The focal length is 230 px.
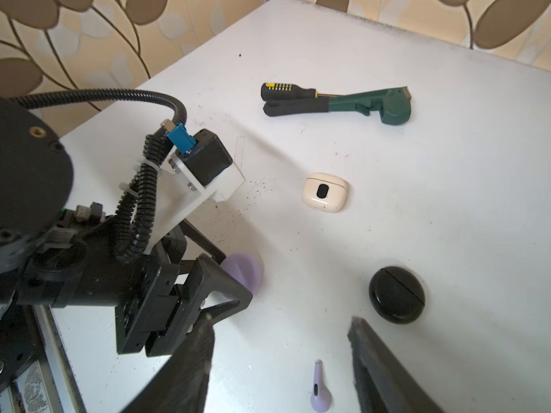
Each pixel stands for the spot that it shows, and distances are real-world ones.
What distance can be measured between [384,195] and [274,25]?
0.469m

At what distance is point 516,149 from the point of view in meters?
0.290

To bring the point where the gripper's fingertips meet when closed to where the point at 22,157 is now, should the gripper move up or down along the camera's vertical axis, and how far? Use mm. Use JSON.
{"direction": "up", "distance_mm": 65}

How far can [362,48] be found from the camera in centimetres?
43.8

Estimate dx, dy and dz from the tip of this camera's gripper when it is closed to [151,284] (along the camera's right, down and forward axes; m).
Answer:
(-0.079, -0.002, 0.053)

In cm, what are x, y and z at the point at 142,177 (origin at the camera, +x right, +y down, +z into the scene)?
(-8.3, -1.8, 14.7)

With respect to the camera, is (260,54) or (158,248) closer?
(158,248)

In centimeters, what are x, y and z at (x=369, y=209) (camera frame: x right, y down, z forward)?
(11.6, 0.2, 28.3)

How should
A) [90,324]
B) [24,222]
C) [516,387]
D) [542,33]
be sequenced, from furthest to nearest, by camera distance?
[542,33]
[90,324]
[516,387]
[24,222]

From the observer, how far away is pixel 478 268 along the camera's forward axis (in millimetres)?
235

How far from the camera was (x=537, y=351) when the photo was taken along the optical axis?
199 mm

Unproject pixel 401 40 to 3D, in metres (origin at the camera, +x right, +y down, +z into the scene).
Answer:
(0.242, -0.298, 0.430)

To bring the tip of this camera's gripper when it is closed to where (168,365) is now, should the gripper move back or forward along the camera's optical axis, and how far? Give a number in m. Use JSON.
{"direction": "back", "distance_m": 0.026}

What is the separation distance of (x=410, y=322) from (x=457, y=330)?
0.046m

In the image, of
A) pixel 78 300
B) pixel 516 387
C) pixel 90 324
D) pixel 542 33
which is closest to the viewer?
pixel 78 300

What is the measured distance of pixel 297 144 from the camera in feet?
1.141

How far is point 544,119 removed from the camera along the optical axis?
0.305 m

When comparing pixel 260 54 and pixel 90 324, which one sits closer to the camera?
pixel 90 324

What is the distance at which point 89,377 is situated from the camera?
9.75 inches

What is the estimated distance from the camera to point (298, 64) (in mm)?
441

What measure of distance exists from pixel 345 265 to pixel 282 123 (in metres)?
0.230

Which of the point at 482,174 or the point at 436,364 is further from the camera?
the point at 482,174

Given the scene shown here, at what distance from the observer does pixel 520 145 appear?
0.957 feet

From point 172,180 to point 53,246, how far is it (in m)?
0.072

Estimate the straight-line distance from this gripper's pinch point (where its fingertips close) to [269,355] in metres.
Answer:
0.161

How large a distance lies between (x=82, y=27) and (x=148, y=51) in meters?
0.119

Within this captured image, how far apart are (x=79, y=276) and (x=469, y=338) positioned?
311 mm
